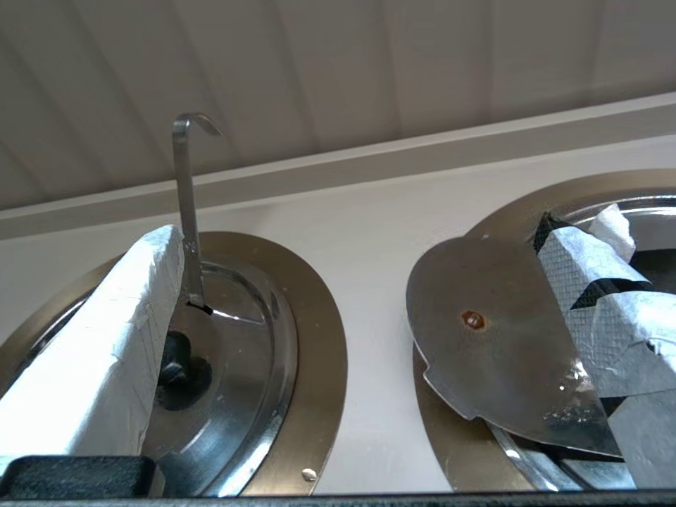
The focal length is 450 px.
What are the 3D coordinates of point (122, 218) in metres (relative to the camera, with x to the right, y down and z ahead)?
(-0.210, -0.034, 0.437)

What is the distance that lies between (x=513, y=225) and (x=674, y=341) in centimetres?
25.4

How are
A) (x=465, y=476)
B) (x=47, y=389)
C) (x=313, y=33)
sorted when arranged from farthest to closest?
(x=313, y=33) > (x=465, y=476) > (x=47, y=389)

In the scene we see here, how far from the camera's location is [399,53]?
1.125 ft

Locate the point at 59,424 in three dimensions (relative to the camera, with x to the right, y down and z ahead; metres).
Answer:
(-0.040, 0.025, 0.064)

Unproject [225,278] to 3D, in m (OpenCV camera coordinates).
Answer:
(-0.083, 0.019, 0.334)

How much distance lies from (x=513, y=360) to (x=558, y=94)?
0.231 metres

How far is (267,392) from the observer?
0.267m

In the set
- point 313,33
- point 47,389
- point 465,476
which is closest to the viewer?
point 47,389

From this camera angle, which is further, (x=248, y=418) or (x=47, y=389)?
(x=248, y=418)

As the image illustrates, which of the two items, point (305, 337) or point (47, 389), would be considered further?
point (305, 337)

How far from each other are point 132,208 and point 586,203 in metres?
0.386

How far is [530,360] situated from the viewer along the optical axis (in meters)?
0.244

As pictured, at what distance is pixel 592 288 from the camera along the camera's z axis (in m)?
0.095

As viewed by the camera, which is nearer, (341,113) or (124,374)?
(124,374)

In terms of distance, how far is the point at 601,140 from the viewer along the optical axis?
14.15 inches

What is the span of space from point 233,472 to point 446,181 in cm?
26.6

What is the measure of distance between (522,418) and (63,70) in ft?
1.348

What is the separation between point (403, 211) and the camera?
361 mm

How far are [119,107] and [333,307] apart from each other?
25.6 cm

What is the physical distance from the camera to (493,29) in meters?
0.330

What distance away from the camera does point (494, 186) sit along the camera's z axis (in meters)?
0.358

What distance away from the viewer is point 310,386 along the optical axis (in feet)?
0.881
